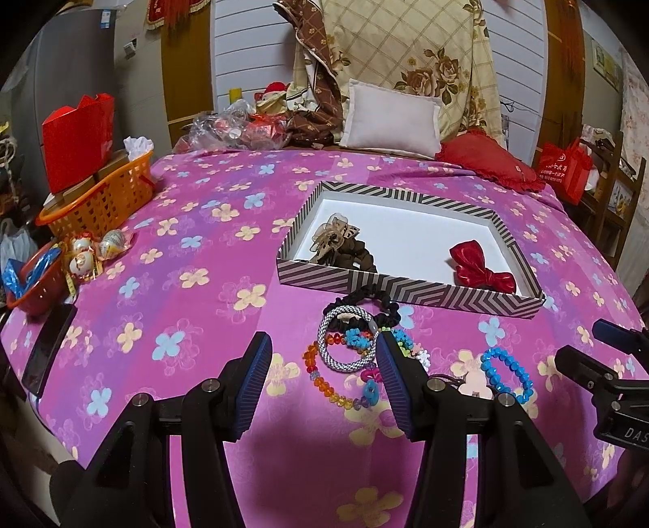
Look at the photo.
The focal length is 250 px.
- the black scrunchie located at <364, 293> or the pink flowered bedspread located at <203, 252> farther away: The pink flowered bedspread.
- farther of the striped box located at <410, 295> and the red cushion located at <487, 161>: The red cushion.
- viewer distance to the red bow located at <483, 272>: 27 centimeters.
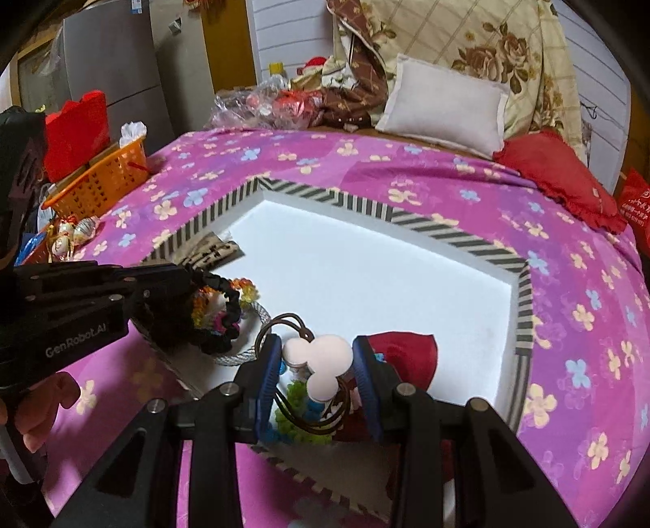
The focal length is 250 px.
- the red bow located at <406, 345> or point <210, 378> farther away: Point <210, 378>.
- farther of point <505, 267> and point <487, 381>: Point <505, 267>.
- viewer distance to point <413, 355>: 13 centimeters.
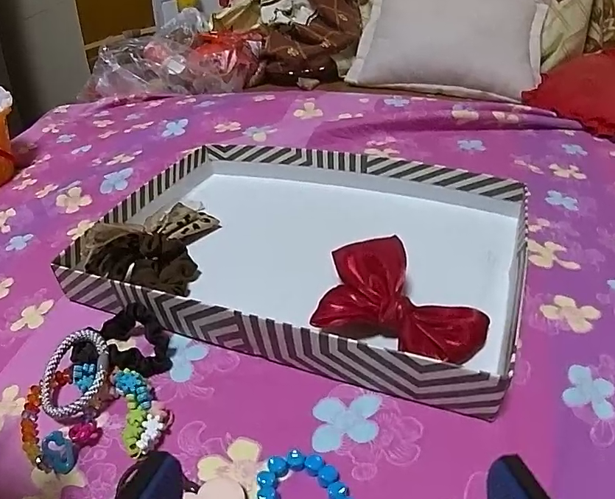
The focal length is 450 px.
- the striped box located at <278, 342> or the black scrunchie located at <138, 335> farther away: The black scrunchie.
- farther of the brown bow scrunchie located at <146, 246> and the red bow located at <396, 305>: The brown bow scrunchie.
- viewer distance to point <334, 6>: 94 centimeters.
